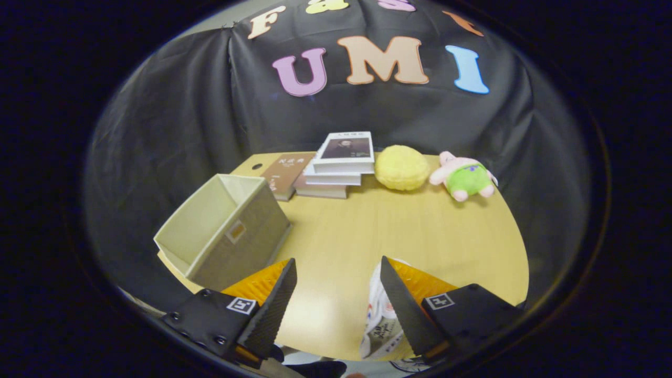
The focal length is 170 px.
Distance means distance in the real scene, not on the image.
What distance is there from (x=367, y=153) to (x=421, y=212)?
242 millimetres

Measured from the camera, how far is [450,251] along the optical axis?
0.30 meters

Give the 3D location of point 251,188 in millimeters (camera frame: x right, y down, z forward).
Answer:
(-197, -18, 352)

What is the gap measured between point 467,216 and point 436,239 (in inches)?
5.30

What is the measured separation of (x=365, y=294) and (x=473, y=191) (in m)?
0.40

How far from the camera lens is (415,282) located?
0.309 feet

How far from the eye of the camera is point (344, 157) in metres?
0.47

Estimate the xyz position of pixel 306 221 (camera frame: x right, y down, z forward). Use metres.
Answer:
(-0.087, 0.077, 0.441)

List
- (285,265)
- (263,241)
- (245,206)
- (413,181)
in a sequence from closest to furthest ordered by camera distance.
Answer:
1. (285,265)
2. (245,206)
3. (263,241)
4. (413,181)

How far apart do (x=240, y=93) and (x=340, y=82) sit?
0.61 m

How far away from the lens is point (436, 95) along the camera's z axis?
20.88 inches

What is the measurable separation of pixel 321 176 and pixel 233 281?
0.38 meters

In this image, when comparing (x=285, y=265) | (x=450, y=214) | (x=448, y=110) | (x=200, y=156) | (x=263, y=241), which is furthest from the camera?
(x=200, y=156)

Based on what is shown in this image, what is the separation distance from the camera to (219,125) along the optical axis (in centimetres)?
74.1

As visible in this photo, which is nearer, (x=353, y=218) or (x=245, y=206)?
(x=245, y=206)

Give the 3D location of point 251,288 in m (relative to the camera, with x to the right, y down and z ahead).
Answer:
(-0.058, 0.069, 0.086)

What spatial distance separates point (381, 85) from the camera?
588mm

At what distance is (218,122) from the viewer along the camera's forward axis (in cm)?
72.9

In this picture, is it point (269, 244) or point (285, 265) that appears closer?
point (285, 265)

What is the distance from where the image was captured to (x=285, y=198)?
51.1cm

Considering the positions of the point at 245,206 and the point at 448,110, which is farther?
the point at 448,110

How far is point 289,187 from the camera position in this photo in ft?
1.68

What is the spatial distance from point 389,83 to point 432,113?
24.3 centimetres
